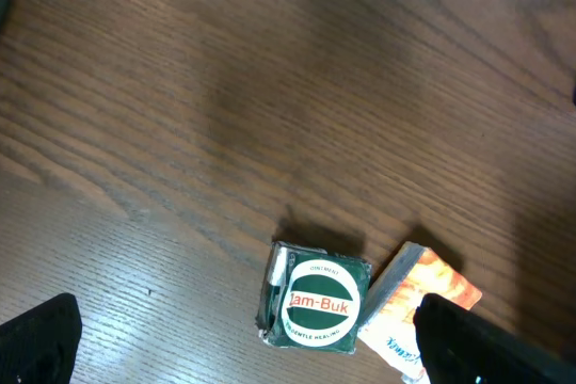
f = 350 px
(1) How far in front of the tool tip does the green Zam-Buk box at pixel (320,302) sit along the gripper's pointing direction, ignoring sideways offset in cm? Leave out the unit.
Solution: 9.2
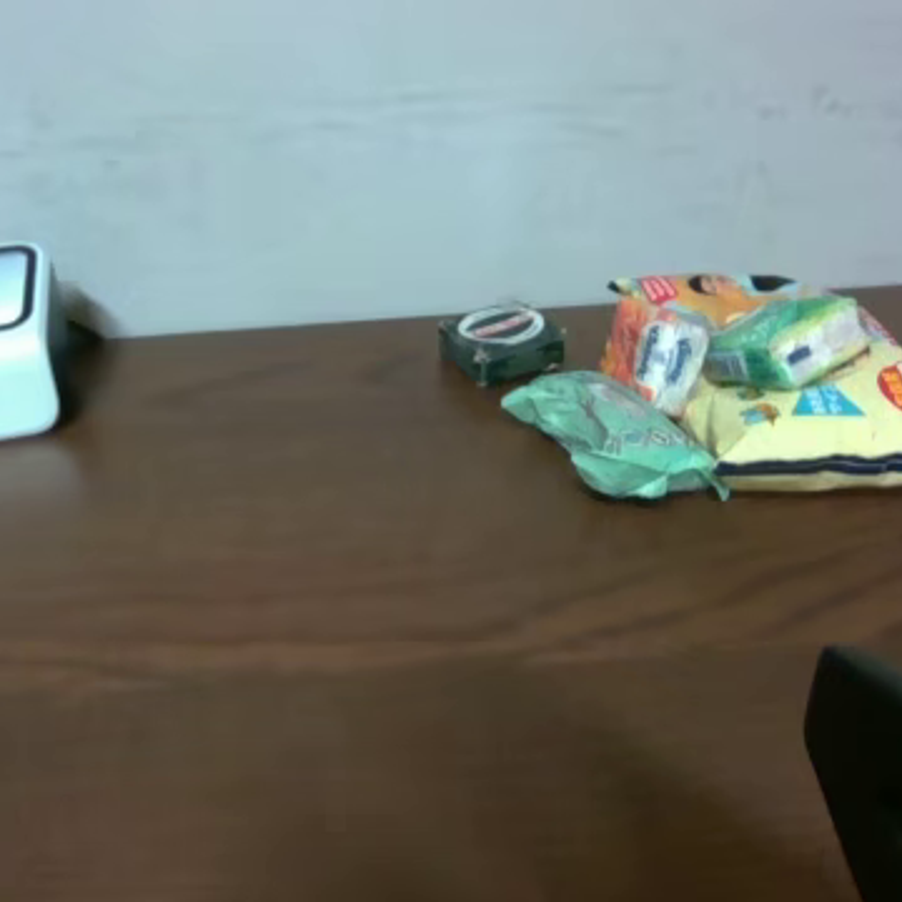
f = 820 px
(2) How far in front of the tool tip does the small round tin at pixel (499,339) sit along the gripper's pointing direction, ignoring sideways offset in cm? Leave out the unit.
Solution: 40.4
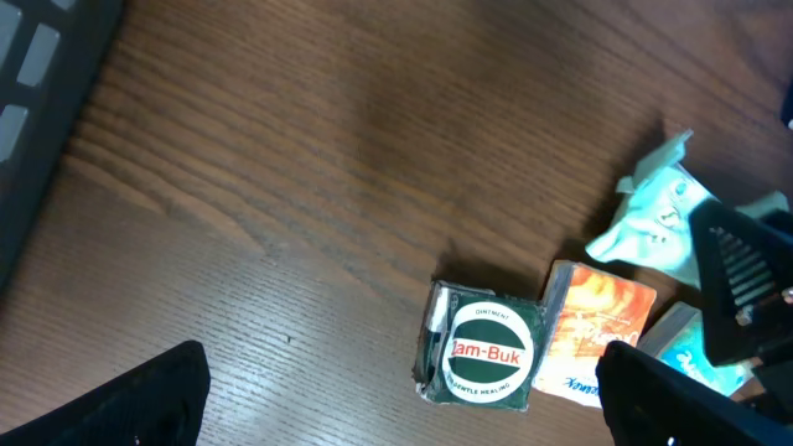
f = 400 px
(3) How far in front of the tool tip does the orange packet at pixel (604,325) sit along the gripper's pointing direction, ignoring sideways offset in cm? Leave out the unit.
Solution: 10.3
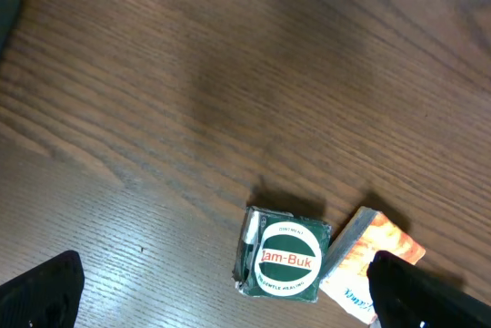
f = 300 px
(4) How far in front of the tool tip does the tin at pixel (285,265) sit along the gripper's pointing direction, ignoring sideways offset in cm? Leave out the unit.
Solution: 9.0
